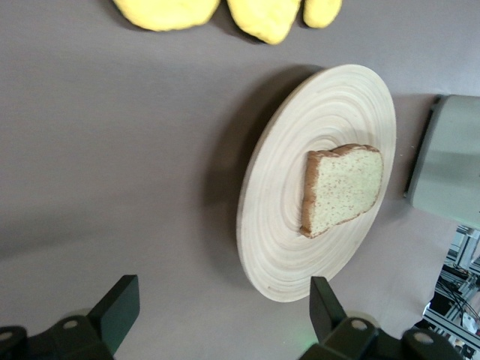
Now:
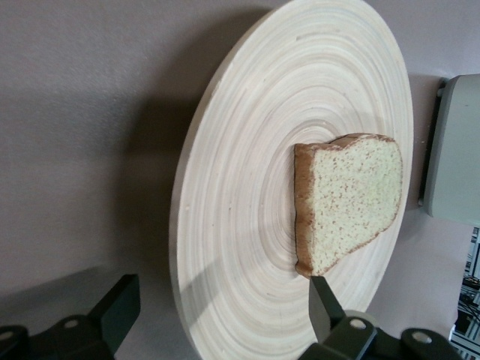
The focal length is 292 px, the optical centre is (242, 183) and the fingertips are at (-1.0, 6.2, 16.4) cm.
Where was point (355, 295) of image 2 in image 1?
[338, 255]
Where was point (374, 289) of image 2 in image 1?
[353, 253]
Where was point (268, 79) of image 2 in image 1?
[297, 115]
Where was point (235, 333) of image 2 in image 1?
[261, 261]
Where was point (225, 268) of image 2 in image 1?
[260, 223]
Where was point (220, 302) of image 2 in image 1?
[255, 241]
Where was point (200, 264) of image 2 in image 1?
[249, 219]
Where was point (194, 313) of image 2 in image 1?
[244, 242]
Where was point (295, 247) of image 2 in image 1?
[301, 216]
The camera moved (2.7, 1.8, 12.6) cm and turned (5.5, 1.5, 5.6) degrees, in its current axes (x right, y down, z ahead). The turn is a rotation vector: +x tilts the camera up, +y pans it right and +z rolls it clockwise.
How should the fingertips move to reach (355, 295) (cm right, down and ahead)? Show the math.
In image 1: (338, 255)
Lens distortion: small
With the camera's turn undone = (338, 255) rotated by (-5.5, -1.5, -5.6) degrees = (340, 275)
Shift in y = 275 - 295 = -20 px
Pixels from centre = 275 - 183 = 92 px
Depth = (focal length * move down - pixels from centre * move ahead) / shift = (292 * 1.8 - 92 * 12.6) / (-20) = (525.6 - 1159.2) / (-20) = -633.6 / (-20) = 31.7 cm
Right of the camera ≈ 12.5 cm
Down from the camera ≈ 12.4 cm
Offset = (right, down, depth) - fingertips = (12.5, 12.4, 31.7) - (-1.0, 6.2, 16.4) = (13.5, 6.2, 15.3) cm
Between the fingers? no
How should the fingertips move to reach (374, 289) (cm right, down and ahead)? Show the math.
In image 1: (353, 253)
Lens distortion: small
With the camera's turn undone = (353, 253) rotated by (-5.5, -1.5, -5.6) degrees = (355, 271)
Shift in x = 355 - 374 = -19 px
Pixels from centre = 355 - 242 = 113 px
Depth = (focal length * move right - pixels from centre * move ahead) / shift = (292 * 2.7 - 113 * 12.6) / (-19) = (788.4 - 1423.8) / (-19) = -635.4 / (-19) = 33.4 cm
Right of the camera ≈ 15.3 cm
Down from the camera ≈ 12.3 cm
Offset = (right, down, depth) - fingertips = (15.3, 12.3, 33.4) - (-1.0, 6.2, 16.4) = (16.3, 6.1, 17.0) cm
Between the fingers? no
